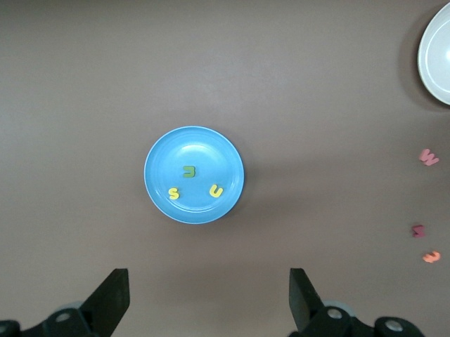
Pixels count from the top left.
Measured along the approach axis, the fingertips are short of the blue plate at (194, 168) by 0.392 metres.
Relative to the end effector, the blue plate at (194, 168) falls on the left.
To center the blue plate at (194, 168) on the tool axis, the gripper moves 0.057 metres left and 0.035 metres up.
